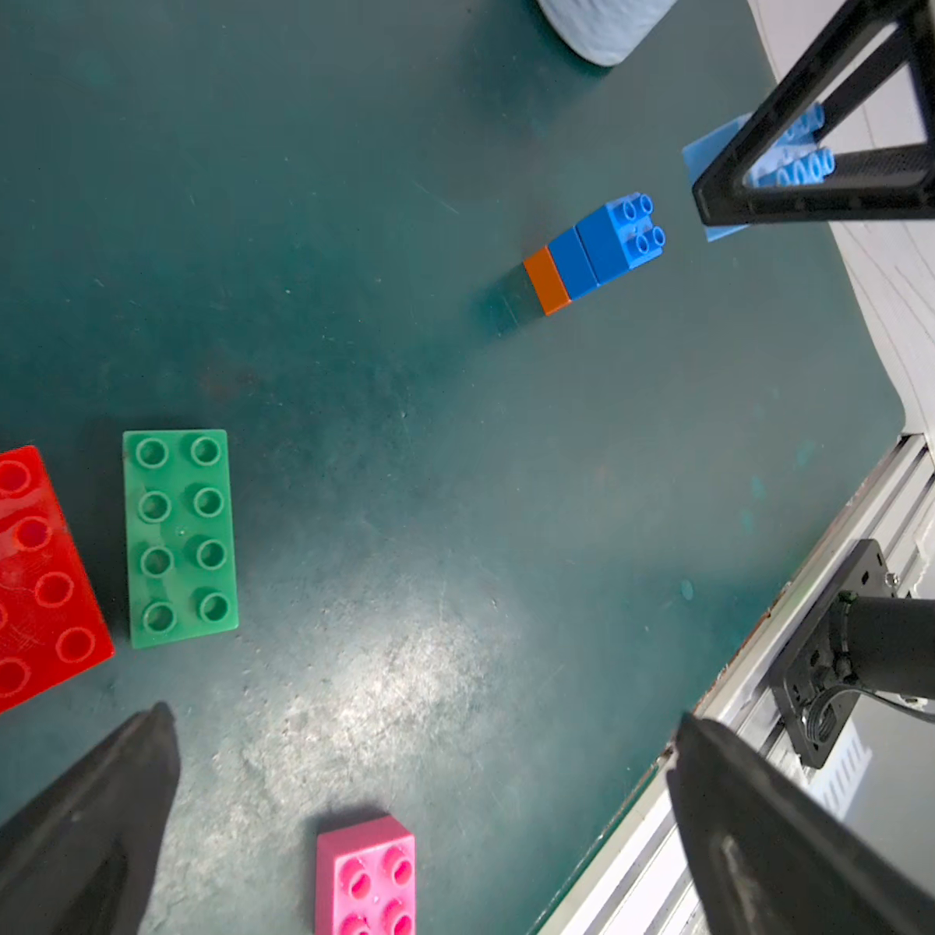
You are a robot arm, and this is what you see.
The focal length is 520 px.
To put the green long plastic brick near x=177, y=478 at the image centre by sliding the object itself, should it move left or right? Answer in JSON. Answer: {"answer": "right"}
From the camera's perspective, is 'to the left of the green long plastic brick near x=177, y=478' a wrong description of where the pink square plastic brick near x=364, y=859 is? Answer in JSON. Answer: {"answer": "yes"}
